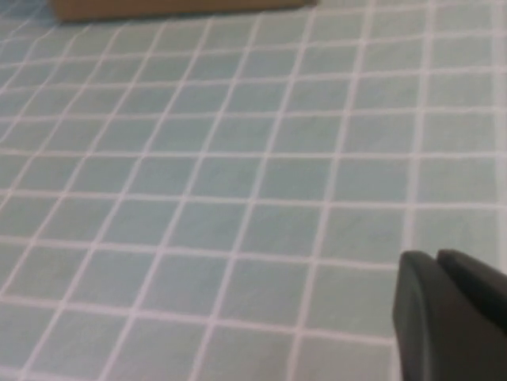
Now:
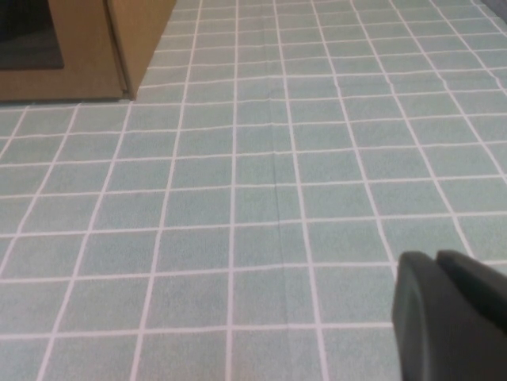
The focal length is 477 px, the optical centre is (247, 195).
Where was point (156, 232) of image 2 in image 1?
[334, 160]
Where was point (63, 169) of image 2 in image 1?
[244, 87]
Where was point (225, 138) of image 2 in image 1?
[418, 52]
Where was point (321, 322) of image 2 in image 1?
out of view
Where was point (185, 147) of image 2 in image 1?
[370, 63]
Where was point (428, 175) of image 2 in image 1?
out of view
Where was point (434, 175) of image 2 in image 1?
out of view
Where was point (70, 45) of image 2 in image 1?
out of view
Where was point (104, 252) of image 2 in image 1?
[282, 177]
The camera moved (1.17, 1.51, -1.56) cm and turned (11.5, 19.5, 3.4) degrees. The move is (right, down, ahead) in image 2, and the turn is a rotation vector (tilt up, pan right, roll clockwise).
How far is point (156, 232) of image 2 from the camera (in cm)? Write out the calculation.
In image 1: (334, 160)
Lens distortion: small
Corrected for the turn = (334, 160) rotated by (-11.5, -19.5, -3.4) degrees = (170, 257)
Disparity in y = 257 - 232 = 25 px
Pixels from centre = 257 - 195 = 62 px
Depth = (focal length * move down - pixels from centre * move ahead) / disparity = (477 * 1.51 - 62 * (-1.56)) / 25 = (720.27 - (-96.72)) / 25 = 816.99 / 25 = 32.7 cm
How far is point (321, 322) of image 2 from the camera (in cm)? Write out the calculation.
In image 1: out of view, so can't triangulate
Estimated depth: about 25.9 cm
